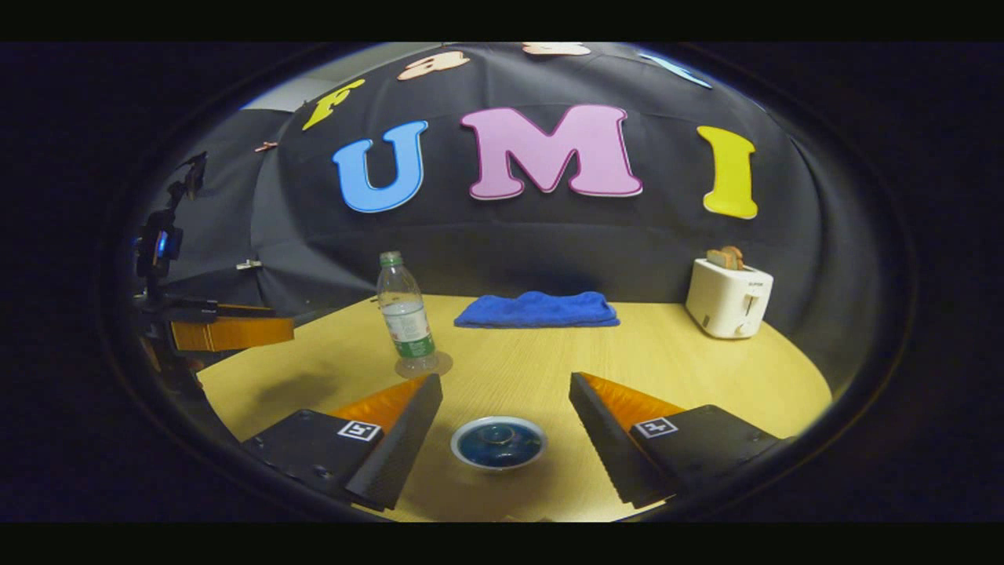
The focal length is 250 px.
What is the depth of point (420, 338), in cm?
32.6
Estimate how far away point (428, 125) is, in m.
0.464
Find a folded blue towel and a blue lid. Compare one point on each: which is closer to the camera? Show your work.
Folded blue towel: at (538, 309), depth ≈ 52.1 cm
Blue lid: at (499, 436), depth ≈ 19.7 cm
Depths: 19.7 < 52.1
Answer: blue lid
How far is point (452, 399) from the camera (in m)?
0.290
